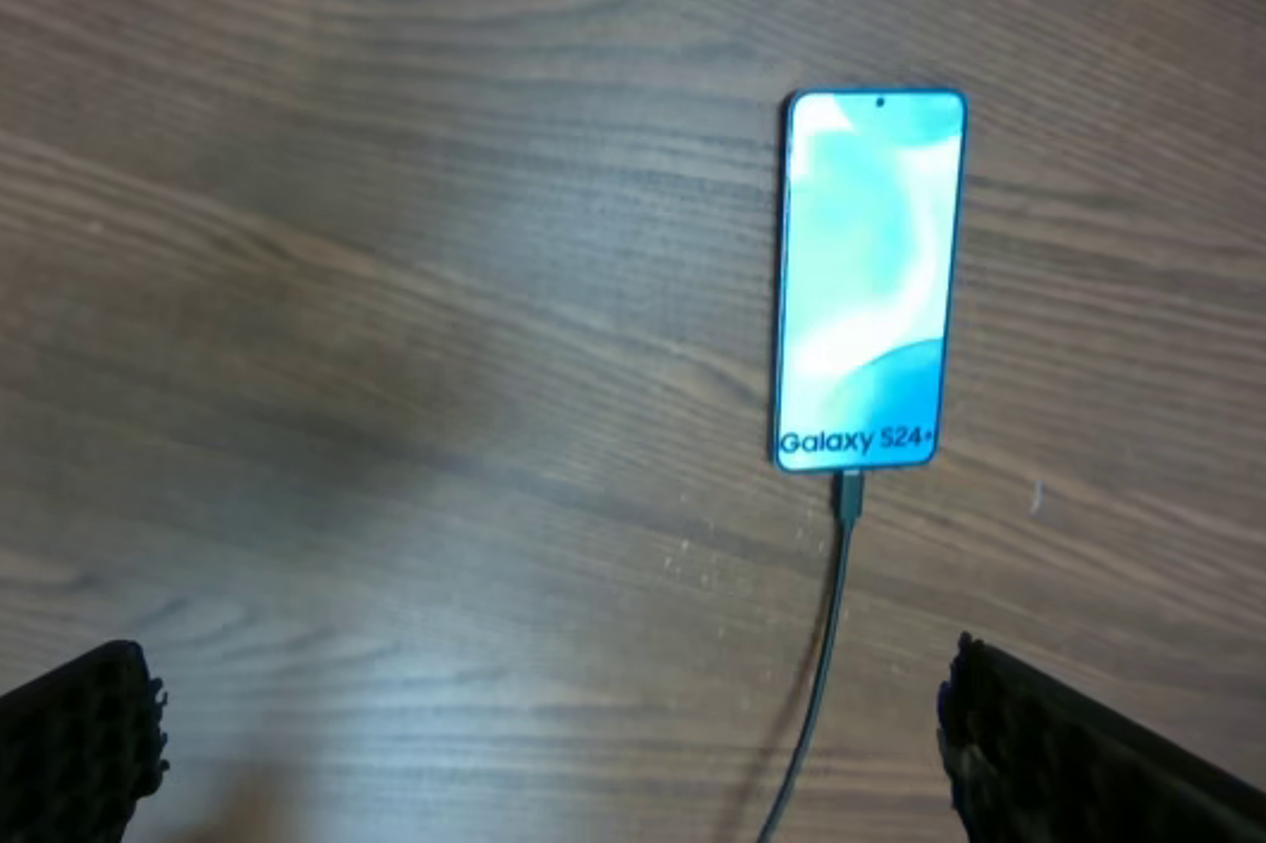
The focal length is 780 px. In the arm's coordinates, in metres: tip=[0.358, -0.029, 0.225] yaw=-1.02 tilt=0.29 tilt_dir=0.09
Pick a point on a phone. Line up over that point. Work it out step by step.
Phone: pixel (875, 139)
Spot straight below the gripper: (453, 384)
Gap right in the image: about 0.168 m
Gap up in the image: about 0.098 m
Image right, in the arm's axes = (cos(yaw), sin(yaw)) = (cos(-1.02), sin(-1.02)) = (0.523, -0.852)
Image up, in the arm's axes = (-sin(yaw), cos(yaw)) = (0.852, 0.523)
Move = gap right * image right + gap up * image up = 0.168 * (0.523, -0.852) + 0.098 * (0.852, 0.523) = (0.171, -0.092) m
Goal = tip + move = (0.358, -0.029) + (0.171, -0.092) = (0.529, -0.121) m
Distance to move = sqrt(0.171^2 + (-0.092)^2) = 0.194 m
Lined up before the move (within 0.02 m)? 0.194 >= 0.02, so no
